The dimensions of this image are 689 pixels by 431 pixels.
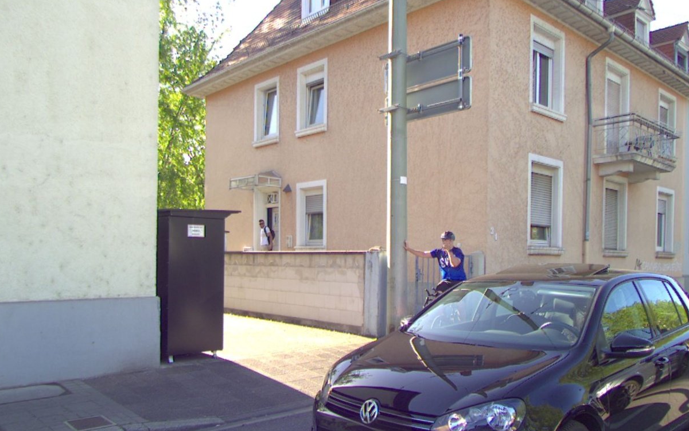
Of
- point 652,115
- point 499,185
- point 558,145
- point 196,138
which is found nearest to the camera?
point 499,185

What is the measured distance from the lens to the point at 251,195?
61.5 feet

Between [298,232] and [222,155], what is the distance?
5.01 meters

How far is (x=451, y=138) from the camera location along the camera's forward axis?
43.4 feet

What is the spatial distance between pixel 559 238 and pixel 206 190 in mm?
12108

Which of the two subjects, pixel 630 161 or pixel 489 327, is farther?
pixel 630 161

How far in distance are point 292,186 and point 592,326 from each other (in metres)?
13.7

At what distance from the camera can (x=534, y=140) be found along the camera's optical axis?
13880 millimetres

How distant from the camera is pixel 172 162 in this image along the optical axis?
2798cm

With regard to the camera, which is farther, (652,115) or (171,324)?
(652,115)

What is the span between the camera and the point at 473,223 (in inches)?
501

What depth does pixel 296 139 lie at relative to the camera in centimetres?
1714

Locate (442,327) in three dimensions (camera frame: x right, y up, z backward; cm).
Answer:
(80, -90, -475)

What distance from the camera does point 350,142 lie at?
1547 cm

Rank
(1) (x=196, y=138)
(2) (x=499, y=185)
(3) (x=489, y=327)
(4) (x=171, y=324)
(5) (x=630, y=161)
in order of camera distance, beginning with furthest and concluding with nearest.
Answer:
(1) (x=196, y=138), (5) (x=630, y=161), (2) (x=499, y=185), (4) (x=171, y=324), (3) (x=489, y=327)

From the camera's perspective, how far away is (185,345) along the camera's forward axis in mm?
7266

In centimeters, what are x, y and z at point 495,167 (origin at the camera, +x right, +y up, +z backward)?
(324, 98, -1267)

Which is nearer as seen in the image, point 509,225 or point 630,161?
point 509,225

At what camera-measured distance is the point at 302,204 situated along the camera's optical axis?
55.5 feet

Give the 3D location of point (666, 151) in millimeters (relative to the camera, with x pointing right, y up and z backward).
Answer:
(9092, 1722, -17143)

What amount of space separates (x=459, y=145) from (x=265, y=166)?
7200mm

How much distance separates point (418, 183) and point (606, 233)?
6.26 meters

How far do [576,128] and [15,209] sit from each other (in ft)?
44.2
